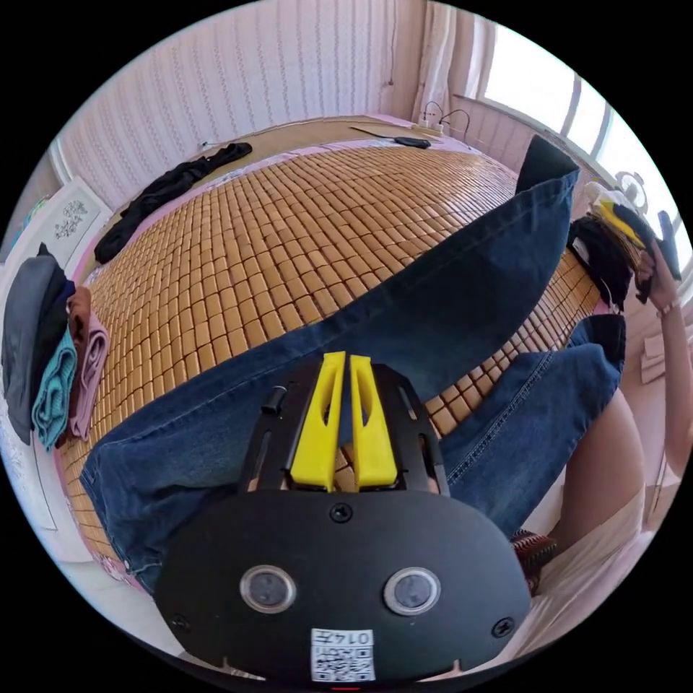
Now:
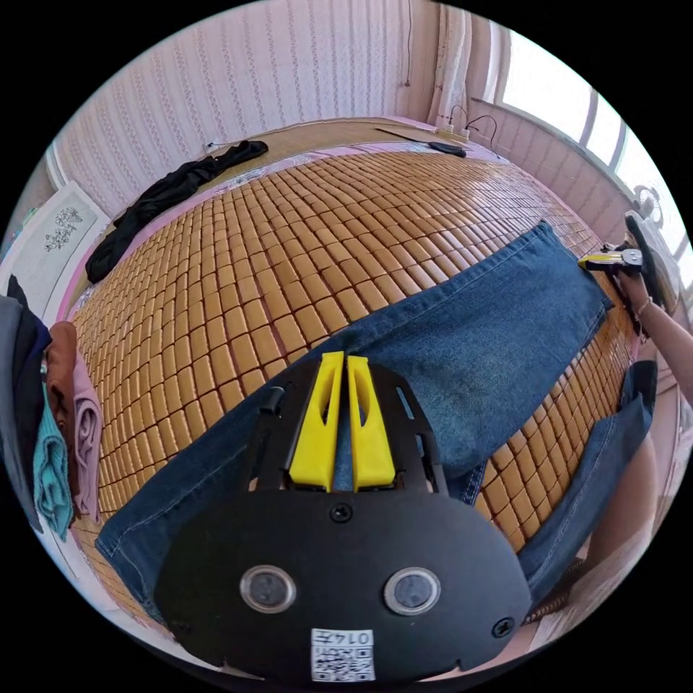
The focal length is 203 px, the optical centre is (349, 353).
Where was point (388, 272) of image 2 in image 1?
[309, 235]
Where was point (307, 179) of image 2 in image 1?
[275, 177]
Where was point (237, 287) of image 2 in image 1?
[212, 252]
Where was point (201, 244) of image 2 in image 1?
[192, 227]
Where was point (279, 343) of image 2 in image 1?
[231, 280]
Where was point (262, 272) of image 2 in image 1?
[229, 242]
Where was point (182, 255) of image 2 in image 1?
[178, 236]
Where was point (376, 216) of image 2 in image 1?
[315, 200]
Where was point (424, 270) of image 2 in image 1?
[337, 232]
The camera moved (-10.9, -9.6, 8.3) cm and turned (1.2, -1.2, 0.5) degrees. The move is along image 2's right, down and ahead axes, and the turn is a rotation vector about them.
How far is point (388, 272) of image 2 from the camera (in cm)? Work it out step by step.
In image 1: (309, 235)
Lens distortion: too large to triangulate
Depth by eye ≈ 22.8 cm
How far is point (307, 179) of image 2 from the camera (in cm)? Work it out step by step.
In image 1: (275, 177)
Lens distortion: too large to triangulate
Depth by eye ≈ 33.6 cm
